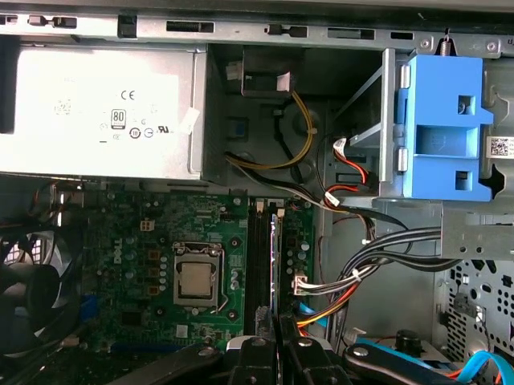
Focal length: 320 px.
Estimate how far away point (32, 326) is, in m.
0.227
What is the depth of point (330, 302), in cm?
28.4
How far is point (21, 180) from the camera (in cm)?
23.0
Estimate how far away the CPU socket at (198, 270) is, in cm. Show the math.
Real size ≈ 6.5 cm
Edge pixels: (198, 243), (198, 307)
Apparent size = 307 − 243 = 64 px
Distance = focal length × real size / apparent size = 320 × 6.5 / 64 = 32.5 cm
